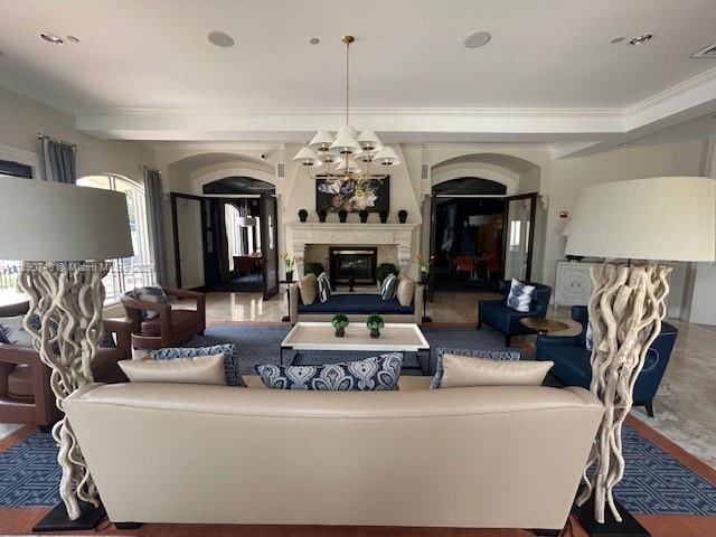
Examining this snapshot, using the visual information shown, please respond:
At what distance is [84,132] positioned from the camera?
15.4ft

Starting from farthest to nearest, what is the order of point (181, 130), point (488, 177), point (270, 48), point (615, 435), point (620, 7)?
point (488, 177) > point (181, 130) > point (270, 48) > point (620, 7) > point (615, 435)

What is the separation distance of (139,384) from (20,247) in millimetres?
765

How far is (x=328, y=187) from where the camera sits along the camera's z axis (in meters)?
6.12

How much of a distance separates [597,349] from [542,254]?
5.69 m

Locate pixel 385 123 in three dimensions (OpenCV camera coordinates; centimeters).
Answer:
(38, -203, 443)

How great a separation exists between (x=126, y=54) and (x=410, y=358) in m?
4.28

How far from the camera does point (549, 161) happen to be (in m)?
6.29

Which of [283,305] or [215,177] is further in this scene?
[215,177]

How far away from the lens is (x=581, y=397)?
133cm

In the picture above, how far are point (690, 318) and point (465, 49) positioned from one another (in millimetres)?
5721

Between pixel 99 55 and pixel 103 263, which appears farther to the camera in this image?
pixel 99 55

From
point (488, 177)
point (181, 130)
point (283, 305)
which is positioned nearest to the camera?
point (181, 130)

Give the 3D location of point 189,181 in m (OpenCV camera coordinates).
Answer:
(-3.95, -2.04, 7.43)

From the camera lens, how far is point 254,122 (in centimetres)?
448

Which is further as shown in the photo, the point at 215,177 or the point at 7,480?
the point at 215,177

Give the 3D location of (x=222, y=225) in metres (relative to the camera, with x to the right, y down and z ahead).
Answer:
(-3.55, -1.12, 8.26)

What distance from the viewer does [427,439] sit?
1.30 m

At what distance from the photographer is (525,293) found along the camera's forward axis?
13.6 feet

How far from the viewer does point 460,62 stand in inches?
125

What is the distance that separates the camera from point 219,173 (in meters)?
7.52

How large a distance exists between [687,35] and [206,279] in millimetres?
8693

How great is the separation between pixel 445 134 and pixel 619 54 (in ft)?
6.54
